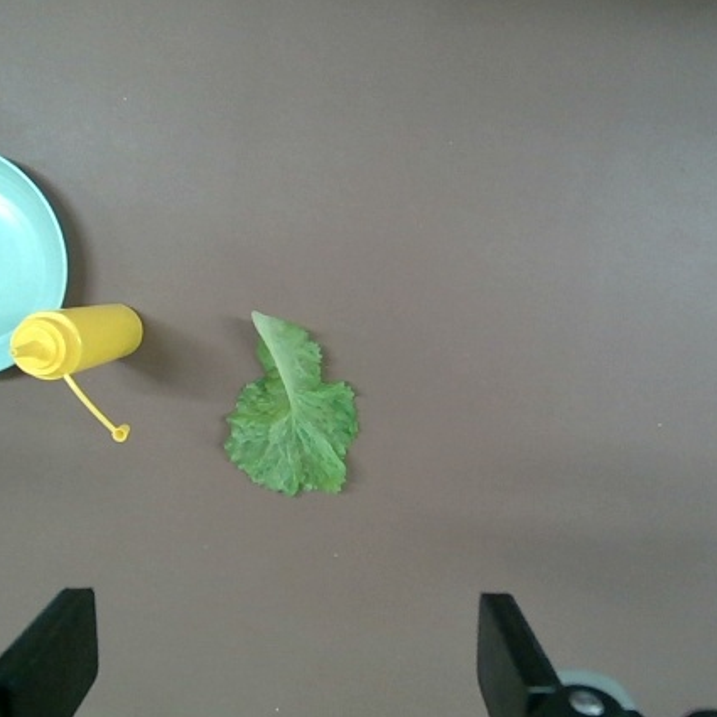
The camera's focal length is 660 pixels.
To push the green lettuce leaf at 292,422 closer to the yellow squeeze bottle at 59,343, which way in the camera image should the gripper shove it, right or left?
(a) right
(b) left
b
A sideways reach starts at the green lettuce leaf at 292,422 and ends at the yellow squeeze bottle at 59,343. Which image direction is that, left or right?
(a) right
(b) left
b
